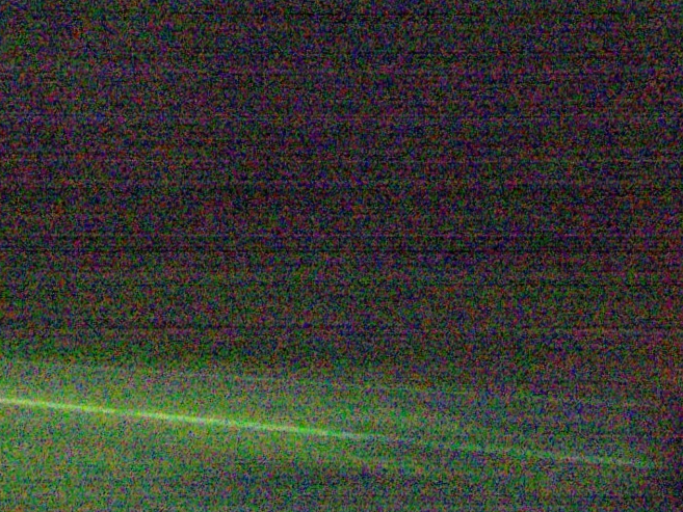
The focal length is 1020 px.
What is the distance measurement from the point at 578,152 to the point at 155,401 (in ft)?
41.1

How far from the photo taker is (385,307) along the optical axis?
19919 mm

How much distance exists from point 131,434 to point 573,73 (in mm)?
13762

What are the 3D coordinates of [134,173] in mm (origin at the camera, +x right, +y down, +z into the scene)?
(-6330, -2422, 31654)

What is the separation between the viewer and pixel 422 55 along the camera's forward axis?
2560 centimetres

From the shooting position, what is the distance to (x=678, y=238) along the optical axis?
816 inches

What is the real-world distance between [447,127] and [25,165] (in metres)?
20.8

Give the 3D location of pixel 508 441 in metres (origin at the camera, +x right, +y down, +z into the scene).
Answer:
(1.52, 1.62, 9.15)

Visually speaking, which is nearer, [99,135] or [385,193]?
[385,193]

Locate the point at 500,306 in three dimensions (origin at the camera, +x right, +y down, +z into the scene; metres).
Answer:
(2.90, 0.89, 18.39)

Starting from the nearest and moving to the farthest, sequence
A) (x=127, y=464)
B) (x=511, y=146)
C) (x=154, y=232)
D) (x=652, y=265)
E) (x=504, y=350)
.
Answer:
(x=127, y=464), (x=504, y=350), (x=652, y=265), (x=511, y=146), (x=154, y=232)

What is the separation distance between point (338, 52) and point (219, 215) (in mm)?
7329

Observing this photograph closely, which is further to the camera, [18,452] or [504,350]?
[504,350]

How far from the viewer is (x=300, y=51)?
88.2 feet

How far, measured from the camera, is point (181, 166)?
3015cm

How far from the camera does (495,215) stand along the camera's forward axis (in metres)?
22.1

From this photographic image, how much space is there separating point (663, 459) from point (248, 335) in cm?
931

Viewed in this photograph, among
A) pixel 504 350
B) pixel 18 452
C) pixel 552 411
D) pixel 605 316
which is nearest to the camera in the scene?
pixel 18 452

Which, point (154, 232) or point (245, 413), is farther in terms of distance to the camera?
point (154, 232)

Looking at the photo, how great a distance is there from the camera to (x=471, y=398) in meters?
12.6

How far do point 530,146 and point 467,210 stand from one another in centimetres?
211

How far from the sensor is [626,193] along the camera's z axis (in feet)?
66.2

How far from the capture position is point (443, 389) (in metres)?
13.5
